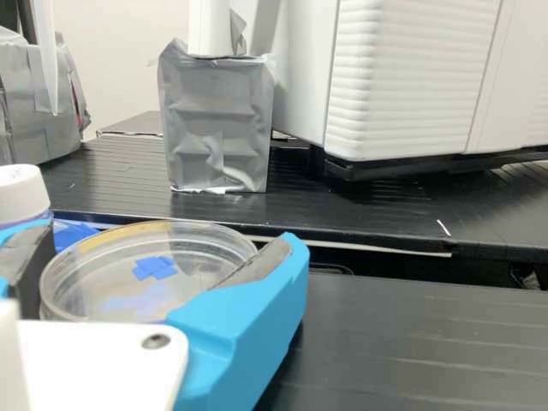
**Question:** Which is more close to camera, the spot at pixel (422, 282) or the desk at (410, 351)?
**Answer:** The desk at (410, 351)

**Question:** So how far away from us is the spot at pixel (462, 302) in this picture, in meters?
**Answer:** 0.181 m

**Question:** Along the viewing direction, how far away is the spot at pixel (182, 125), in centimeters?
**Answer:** 31.6 cm

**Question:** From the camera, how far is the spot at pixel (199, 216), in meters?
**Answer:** 0.286 m

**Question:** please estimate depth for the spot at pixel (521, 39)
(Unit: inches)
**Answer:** 12.7 in

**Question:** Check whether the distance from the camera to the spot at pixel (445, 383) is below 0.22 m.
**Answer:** Yes

